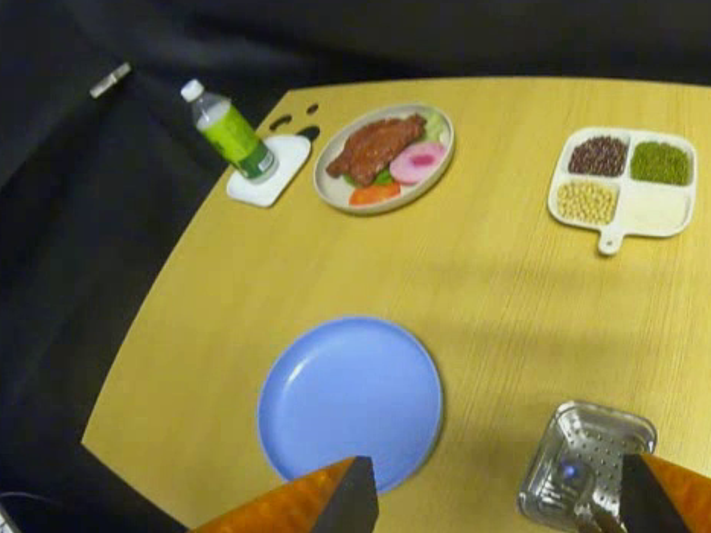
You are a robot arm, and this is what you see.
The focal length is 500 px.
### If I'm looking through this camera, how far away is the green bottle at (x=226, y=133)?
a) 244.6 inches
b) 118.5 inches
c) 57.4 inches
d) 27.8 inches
d

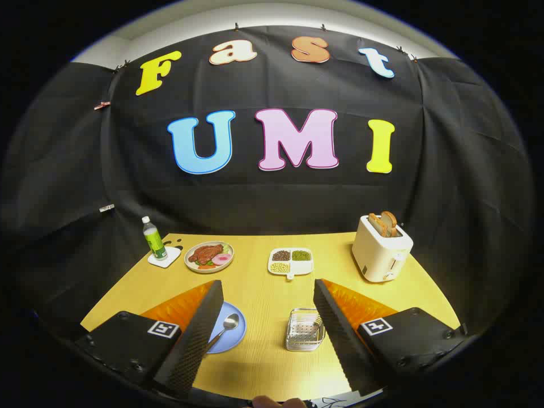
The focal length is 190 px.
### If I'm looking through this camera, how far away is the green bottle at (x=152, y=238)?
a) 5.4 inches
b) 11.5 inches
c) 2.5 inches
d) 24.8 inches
d

